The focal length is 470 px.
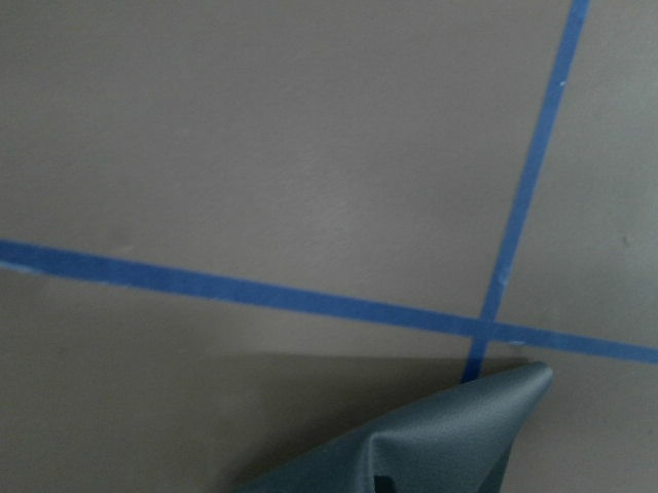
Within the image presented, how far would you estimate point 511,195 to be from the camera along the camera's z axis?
0.780 feet

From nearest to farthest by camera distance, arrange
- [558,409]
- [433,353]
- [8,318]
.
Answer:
[8,318], [433,353], [558,409]

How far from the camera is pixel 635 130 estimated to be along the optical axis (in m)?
0.26

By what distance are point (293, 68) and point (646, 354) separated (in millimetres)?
274

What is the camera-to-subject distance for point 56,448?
0.622 feet

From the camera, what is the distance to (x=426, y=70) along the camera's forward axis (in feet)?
0.69

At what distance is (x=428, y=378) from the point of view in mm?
240

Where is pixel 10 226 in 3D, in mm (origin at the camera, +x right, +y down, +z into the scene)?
(-114, -7, 169)

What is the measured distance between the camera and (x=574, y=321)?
0.27m

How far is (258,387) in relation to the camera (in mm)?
211

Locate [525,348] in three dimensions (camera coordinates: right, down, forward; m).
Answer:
(0.108, 0.057, 0.261)

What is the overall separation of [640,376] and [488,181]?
0.578 ft

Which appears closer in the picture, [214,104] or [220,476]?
[214,104]

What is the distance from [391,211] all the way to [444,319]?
0.06 m

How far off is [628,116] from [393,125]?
0.14 meters

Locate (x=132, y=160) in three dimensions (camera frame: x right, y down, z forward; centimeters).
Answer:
(-7.4, -3.2, 17.8)

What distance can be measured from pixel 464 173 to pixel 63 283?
0.584ft

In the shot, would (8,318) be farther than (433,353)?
No

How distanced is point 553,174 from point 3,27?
243 mm

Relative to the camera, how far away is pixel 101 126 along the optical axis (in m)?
0.17

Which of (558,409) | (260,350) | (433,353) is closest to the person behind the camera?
(260,350)

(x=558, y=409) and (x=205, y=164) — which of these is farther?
(x=558, y=409)

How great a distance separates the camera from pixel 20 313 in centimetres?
17.5
